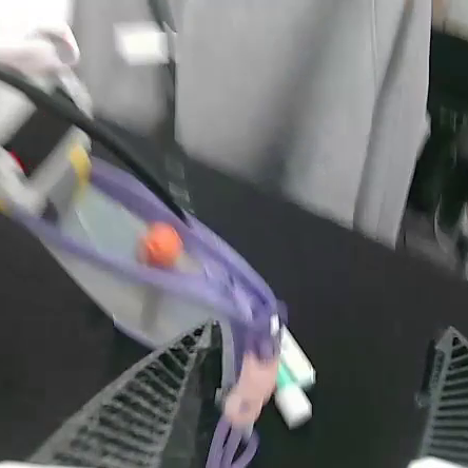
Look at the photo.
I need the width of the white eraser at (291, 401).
Roughly 0.023 metres

